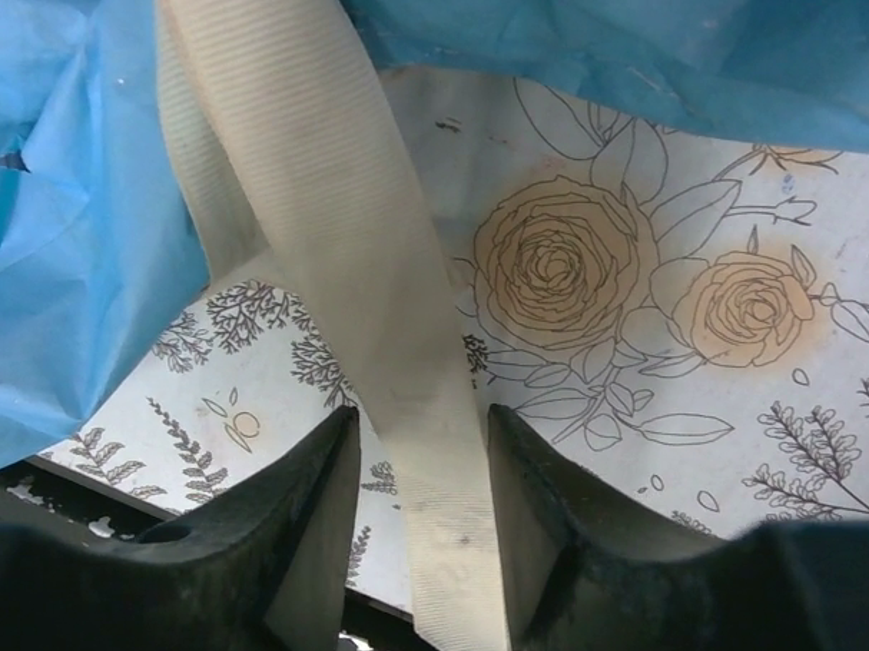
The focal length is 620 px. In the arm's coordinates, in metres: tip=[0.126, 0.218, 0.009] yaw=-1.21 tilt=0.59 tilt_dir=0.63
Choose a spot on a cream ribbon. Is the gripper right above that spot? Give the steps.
Cream ribbon: pixel (292, 166)
Where the gripper would land: (423, 420)
Offset right in the picture ≈ -0.008 m
Offset up in the picture ≈ 0.060 m
Picture right, in the arm's axes = (cos(yaw), sin(yaw)) = (cos(-1.21), sin(-1.21)) = (0.353, -0.936)
Picture up, in the arm's axes = (-sin(yaw), cos(yaw)) = (0.936, 0.353)
Move = offset right × picture right + offset up × picture up = -0.008 × (0.353, -0.936) + 0.060 × (0.936, 0.353) = (0.053, 0.029) m
Target = tip + move = (0.126, 0.218) + (0.053, 0.029) = (0.179, 0.247) m
Length of the move = √(0.053² + 0.029²) = 0.060 m
Lined up (within 0.02 m)? 0.060 ≥ 0.02, so no
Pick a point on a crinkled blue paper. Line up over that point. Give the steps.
Crinkled blue paper: pixel (5, 276)
Where the gripper would land: (423, 420)
Offset right in the picture ≈ -0.066 m
Offset up in the picture ≈ 0.042 m
Picture right, in the arm's axes = (cos(yaw), sin(yaw)) = (cos(-1.21), sin(-1.21)) = (0.353, -0.936)
Picture up, in the arm's axes = (-sin(yaw), cos(yaw)) = (0.936, 0.353)
Move = offset right × picture right + offset up × picture up = -0.066 × (0.353, -0.936) + 0.042 × (0.936, 0.353) = (0.016, 0.077) m
Target = tip + move = (0.126, 0.218) + (0.016, 0.077) = (0.142, 0.295) m
Length of the move = √(0.016² + 0.077²) = 0.079 m
Already lined up (within 0.02 m)? 0.079 ≥ 0.02, so no
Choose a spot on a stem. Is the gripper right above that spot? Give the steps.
Stem: pixel (815, 298)
Where the gripper would land: (423, 420)
Offset right in the picture ≈ 0.084 m
Offset up in the picture ≈ 0.031 m
Picture right, in the arm's axes = (cos(yaw), sin(yaw)) = (cos(-1.21), sin(-1.21)) = (0.353, -0.936)
Picture up, in the arm's axes = (-sin(yaw), cos(yaw)) = (0.936, 0.353)
Move = offset right × picture right + offset up × picture up = 0.084 × (0.353, -0.936) + 0.031 × (0.936, 0.353) = (0.059, -0.068) m
Target = tip + move = (0.126, 0.218) + (0.059, -0.068) = (0.185, 0.150) m
Length of the move = √(0.059² + (-0.068)²) = 0.090 m
Lined up (within 0.02 m)? 0.090 ≥ 0.02, so no
